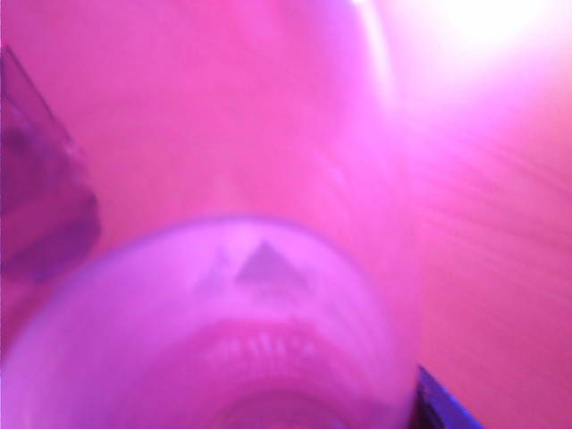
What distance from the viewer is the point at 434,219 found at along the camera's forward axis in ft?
0.737

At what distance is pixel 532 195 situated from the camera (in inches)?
8.91

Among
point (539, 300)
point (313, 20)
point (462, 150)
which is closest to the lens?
point (539, 300)

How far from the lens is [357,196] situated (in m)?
0.239

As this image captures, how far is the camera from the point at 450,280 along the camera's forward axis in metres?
0.202

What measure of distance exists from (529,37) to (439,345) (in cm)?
26.0

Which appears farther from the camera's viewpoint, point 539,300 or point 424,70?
point 424,70

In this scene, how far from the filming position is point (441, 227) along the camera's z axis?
22.1 cm

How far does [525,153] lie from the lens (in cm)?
24.4

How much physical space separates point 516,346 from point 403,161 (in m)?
0.120

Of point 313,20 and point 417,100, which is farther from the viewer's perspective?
point 313,20

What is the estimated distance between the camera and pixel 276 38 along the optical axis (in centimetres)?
34.2

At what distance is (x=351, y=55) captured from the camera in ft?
1.046

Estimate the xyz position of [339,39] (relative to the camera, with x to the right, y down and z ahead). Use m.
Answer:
(0.039, -0.141, 0.332)

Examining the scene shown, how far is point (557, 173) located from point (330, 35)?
0.202 metres

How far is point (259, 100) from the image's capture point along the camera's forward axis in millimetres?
297

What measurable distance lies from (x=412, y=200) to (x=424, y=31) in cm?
17.6

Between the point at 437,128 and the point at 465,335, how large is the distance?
138mm

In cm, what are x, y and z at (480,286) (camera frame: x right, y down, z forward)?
(9.2, 3.6, 19.8)

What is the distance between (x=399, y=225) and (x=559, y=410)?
0.107 metres

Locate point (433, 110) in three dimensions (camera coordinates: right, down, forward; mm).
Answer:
(96, -70, 277)

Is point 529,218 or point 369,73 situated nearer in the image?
point 529,218

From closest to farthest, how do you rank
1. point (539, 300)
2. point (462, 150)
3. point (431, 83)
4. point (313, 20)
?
1. point (539, 300)
2. point (462, 150)
3. point (431, 83)
4. point (313, 20)
